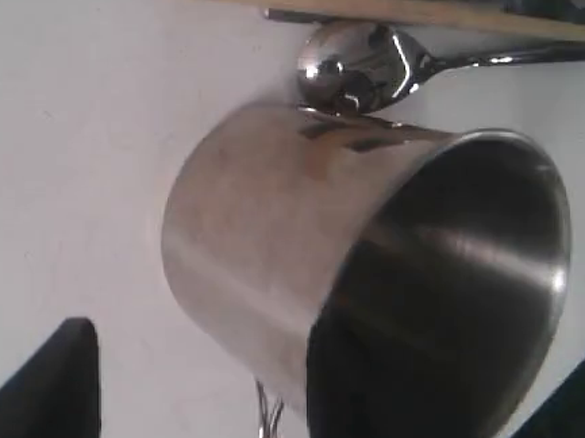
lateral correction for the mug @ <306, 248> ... Right
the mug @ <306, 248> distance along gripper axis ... 1.2 inches
